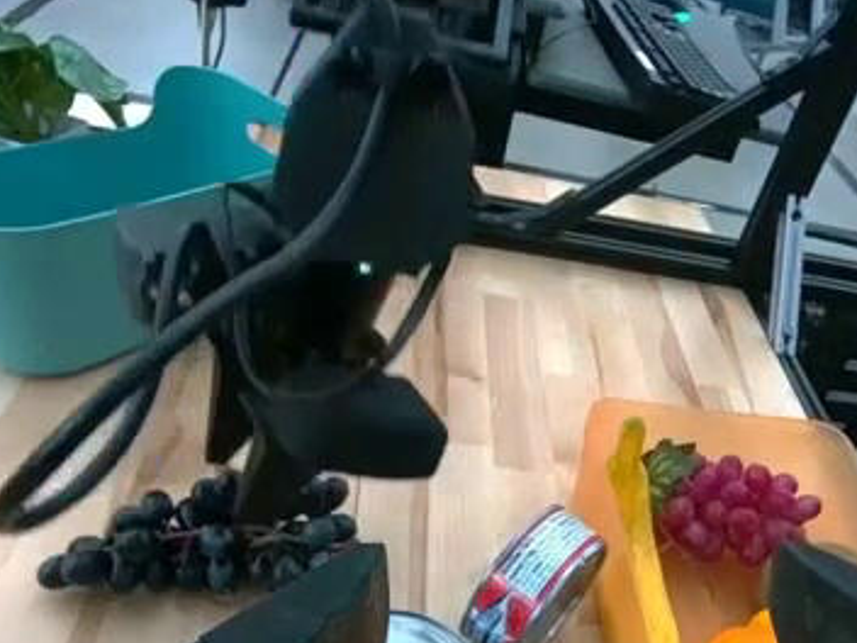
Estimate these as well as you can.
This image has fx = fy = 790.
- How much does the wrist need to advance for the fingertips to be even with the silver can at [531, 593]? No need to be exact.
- Roughly 23 cm
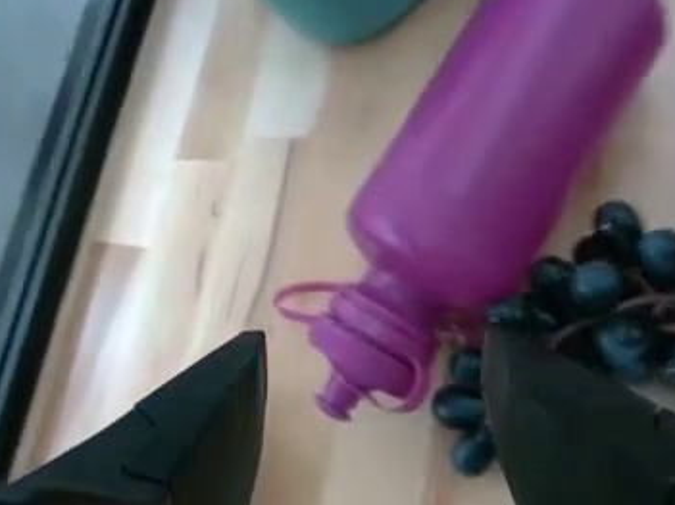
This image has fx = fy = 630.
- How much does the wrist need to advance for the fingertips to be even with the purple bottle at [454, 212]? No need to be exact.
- Roughly 11 cm
